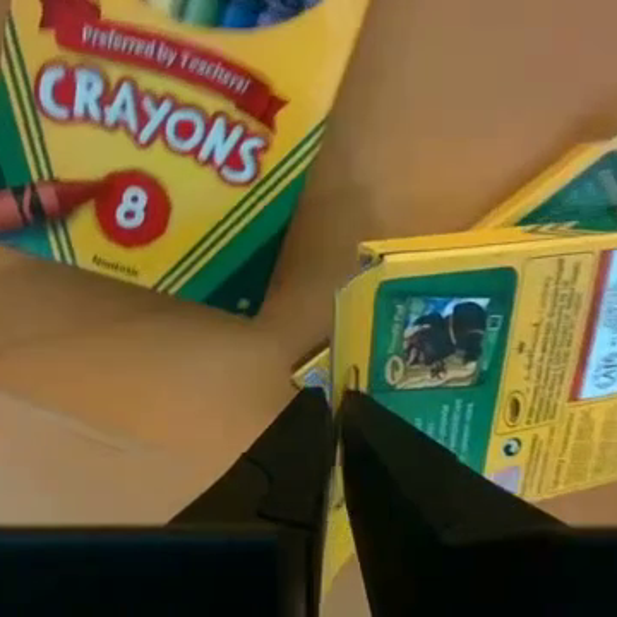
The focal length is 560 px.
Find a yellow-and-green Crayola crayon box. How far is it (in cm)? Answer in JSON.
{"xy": [158, 122], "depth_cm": 12.1}
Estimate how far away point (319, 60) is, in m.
0.12
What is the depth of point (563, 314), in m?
0.13
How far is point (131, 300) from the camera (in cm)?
14.7
